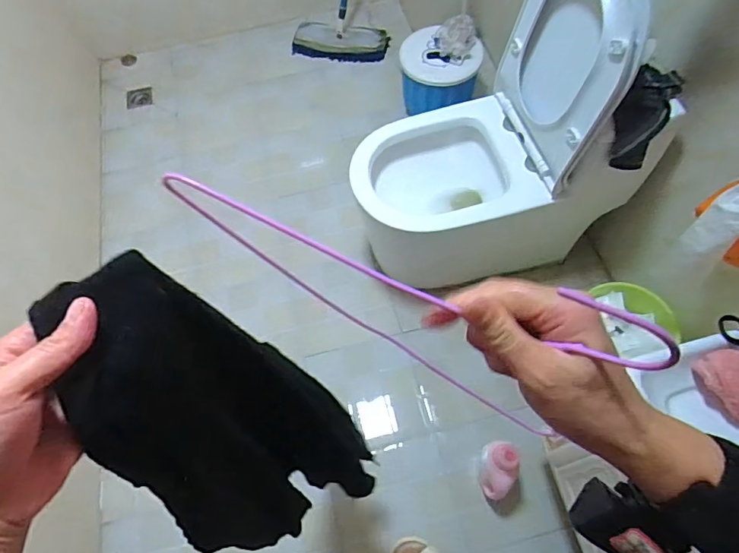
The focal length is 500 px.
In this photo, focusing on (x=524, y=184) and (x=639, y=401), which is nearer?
(x=639, y=401)

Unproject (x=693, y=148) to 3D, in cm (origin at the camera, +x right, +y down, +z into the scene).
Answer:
(68.2, -27.0, 105.1)

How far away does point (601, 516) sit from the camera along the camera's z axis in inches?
11.52

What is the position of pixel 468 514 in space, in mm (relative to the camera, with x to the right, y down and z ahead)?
(267, 640, 1340)

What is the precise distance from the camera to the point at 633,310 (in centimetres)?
124.7

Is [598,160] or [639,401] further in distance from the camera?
[598,160]

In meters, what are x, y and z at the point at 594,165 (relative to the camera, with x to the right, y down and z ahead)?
(0.470, -0.231, 1.040)

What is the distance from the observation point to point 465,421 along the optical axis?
54.16 inches

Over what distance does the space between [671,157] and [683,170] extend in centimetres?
6.3

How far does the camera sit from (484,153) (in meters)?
1.29

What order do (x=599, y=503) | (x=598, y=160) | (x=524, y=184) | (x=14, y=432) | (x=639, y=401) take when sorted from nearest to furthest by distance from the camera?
(x=14, y=432), (x=639, y=401), (x=599, y=503), (x=598, y=160), (x=524, y=184)

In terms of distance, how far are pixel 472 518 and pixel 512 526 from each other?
11.9cm

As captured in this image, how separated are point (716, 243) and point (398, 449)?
39.98 inches

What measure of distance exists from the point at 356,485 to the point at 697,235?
740 mm

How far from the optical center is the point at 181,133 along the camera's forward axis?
1982mm

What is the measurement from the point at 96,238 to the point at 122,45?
2.922 ft

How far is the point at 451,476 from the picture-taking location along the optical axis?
138.7 cm

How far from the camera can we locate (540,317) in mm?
264

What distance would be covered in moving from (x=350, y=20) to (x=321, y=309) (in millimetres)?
1266

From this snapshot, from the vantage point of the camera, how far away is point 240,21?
6.763 ft

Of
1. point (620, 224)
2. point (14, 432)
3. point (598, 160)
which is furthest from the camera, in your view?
point (620, 224)

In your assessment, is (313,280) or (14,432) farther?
(313,280)

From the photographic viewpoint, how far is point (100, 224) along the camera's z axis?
1.77 m
